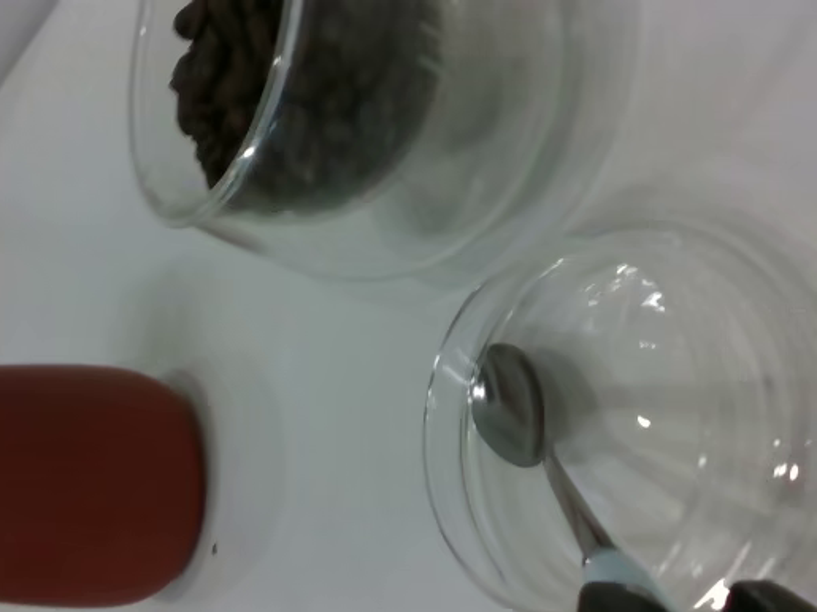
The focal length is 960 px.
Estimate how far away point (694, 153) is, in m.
0.19
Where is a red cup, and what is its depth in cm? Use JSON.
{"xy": [61, 482], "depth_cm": 32.4}
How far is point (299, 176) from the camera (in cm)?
19.6
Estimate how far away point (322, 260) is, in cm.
30.7
